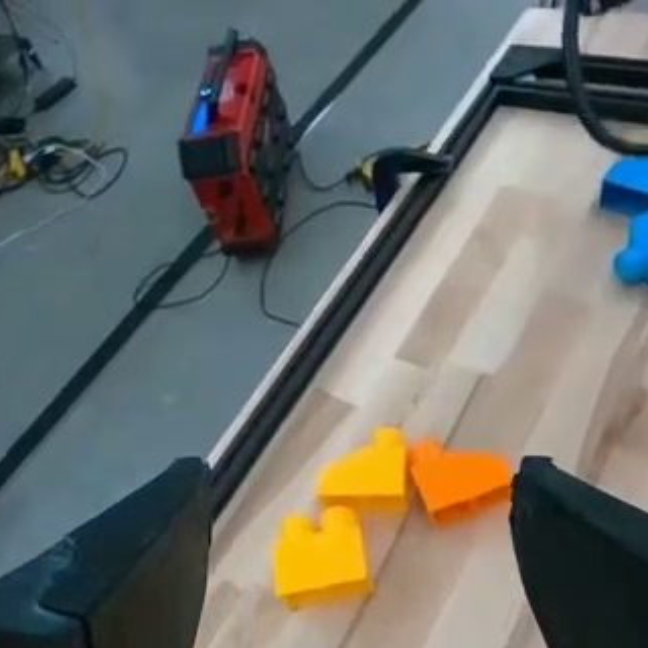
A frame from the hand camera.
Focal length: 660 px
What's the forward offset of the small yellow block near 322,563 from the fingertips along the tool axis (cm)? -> 27.6
